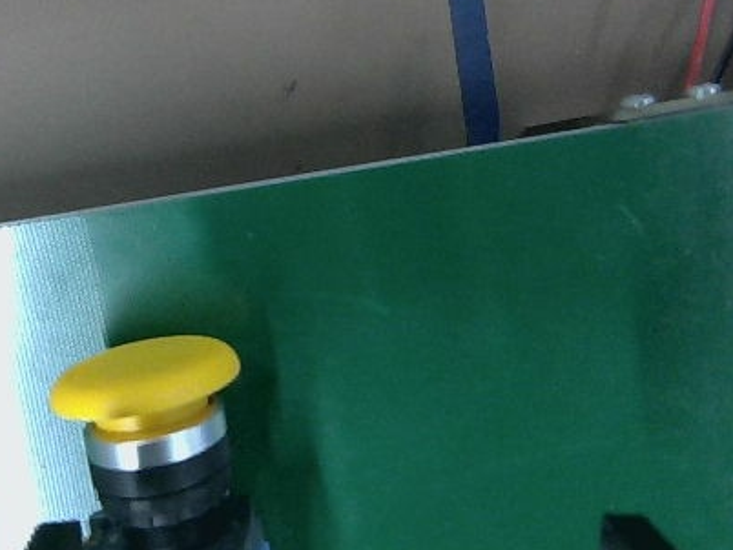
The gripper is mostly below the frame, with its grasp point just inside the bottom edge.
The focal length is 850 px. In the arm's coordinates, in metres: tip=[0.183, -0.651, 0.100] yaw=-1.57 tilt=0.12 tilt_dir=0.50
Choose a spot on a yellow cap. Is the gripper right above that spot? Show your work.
Yellow cap: pixel (146, 388)
Going straight down, the gripper lands at: (334, 483)
Error right in the picture ≈ -0.037 m
Error up in the picture ≈ 0.028 m
Picture right, in the arm's axes = (cos(yaw), sin(yaw)) = (cos(-1.57), sin(-1.57)) = (0.001, -1.000)
Picture up, in the arm's axes = (-sin(yaw), cos(yaw)) = (1.000, 0.001)
Move = error right · picture right + error up · picture up = -0.037 · (0.001, -1.000) + 0.028 · (1.000, 0.001) = (0.028, 0.037) m
Target = tip + move = (0.183, -0.651) + (0.028, 0.037) = (0.211, -0.614) m
Length of the move = √(0.028² + 0.037²) = 0.046 m
Lined up (within 0.02 m)? 0.046 ≥ 0.02, so no
